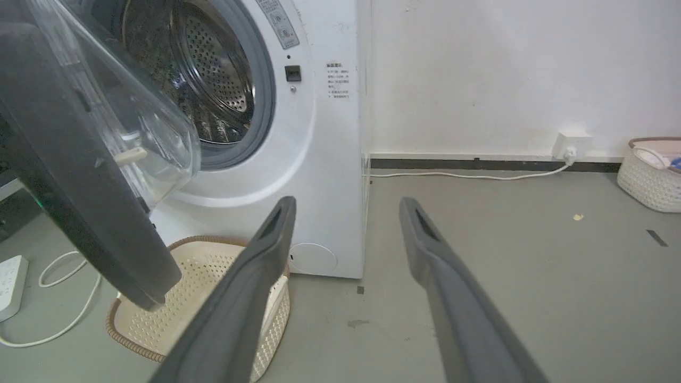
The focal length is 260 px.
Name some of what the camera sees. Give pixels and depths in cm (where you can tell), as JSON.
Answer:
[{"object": "pale woven basket", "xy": [212, 272], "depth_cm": 63.4}, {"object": "door", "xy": [68, 176]}, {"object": "power strip", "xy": [10, 282]}]

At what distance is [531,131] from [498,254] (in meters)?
0.499

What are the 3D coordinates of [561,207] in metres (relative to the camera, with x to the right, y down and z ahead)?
(0.705, 0.056, 0.807)

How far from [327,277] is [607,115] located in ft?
3.462

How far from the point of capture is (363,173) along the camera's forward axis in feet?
1.528

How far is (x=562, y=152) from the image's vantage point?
0.897 meters

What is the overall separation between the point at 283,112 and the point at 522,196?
0.847 m

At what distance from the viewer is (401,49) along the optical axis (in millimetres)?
809

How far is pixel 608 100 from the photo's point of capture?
0.802 meters

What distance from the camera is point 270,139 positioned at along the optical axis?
45.1 cm

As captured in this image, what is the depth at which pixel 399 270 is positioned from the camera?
0.668 m

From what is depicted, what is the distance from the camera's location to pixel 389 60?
0.831 meters

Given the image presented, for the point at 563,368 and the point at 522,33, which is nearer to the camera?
the point at 563,368

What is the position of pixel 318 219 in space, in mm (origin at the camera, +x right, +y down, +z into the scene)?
(-41, 59, 518)

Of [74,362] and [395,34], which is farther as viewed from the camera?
[395,34]

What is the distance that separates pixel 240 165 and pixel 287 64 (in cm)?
21.2

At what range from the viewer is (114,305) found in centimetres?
45.3
